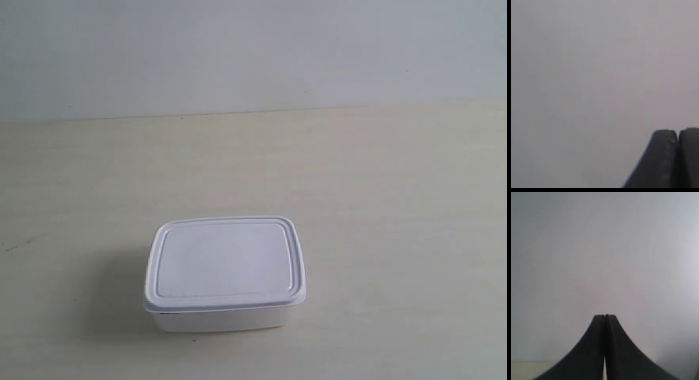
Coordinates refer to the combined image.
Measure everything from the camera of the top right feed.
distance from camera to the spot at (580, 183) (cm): 71.5
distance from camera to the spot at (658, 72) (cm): 63.4
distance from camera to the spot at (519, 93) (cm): 68.5
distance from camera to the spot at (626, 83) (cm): 64.9
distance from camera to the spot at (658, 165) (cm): 9.9
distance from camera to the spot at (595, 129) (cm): 68.2
